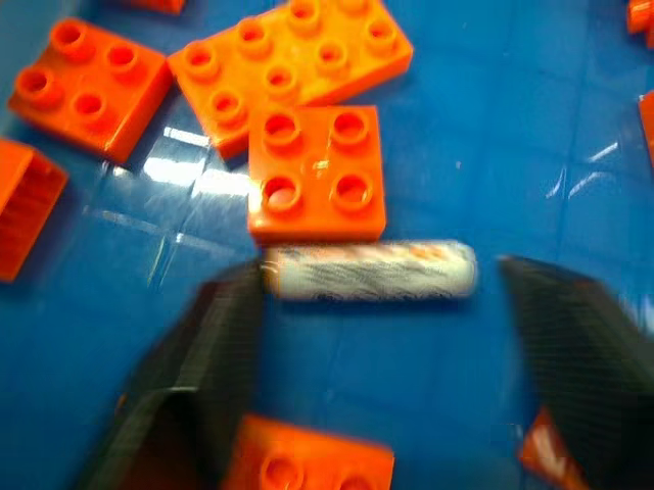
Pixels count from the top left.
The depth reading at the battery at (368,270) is 9 cm.
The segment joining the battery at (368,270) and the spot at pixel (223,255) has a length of 4 cm.
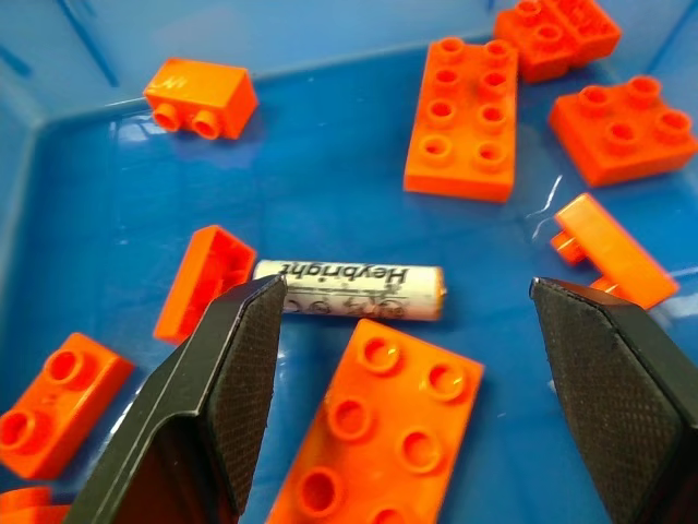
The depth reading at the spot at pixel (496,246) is 12 cm.
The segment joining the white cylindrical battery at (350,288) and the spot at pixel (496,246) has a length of 5 cm.
